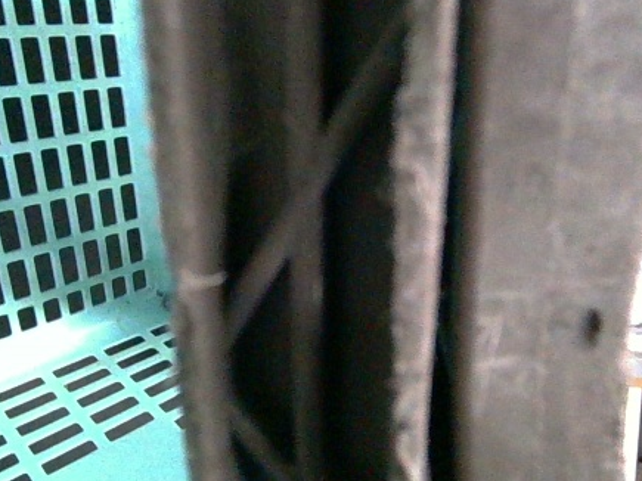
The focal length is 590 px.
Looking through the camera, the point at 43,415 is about 11.2 inches away.
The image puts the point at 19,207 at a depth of 11.4 inches.
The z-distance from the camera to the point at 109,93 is 12.1 inches.
